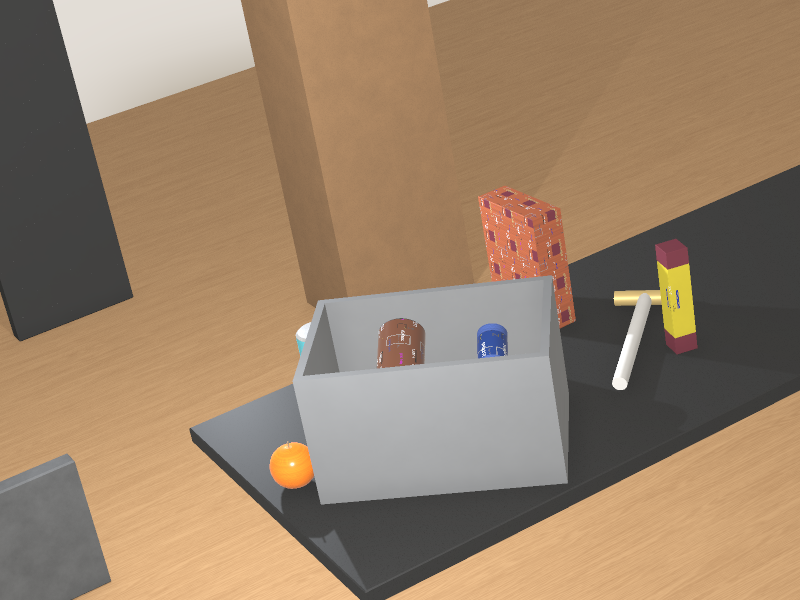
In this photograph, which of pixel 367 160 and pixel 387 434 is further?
pixel 367 160

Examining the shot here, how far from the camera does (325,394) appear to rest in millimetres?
2395

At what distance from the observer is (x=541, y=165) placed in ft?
18.359

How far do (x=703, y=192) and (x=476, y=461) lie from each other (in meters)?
2.933

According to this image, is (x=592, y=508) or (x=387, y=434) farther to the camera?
(x=592, y=508)

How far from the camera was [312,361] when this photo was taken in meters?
2.475

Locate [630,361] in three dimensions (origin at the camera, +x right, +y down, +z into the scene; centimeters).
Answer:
(38.1, 10.2, 267.4)

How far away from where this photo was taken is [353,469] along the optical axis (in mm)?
2452

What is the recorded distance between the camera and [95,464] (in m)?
4.285

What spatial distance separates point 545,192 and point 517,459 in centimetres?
304.3

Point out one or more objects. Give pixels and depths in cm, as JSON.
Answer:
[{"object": "box", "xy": [527, 243], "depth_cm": 279.7}]

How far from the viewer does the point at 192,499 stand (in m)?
4.048

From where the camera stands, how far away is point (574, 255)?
16.135 ft

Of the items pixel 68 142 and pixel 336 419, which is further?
pixel 68 142

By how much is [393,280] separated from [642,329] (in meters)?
1.971

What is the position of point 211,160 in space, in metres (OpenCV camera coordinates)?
(-0.721, -0.534, 6.199)

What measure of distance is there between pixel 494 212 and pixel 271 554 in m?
1.273

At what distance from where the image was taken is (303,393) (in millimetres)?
2398
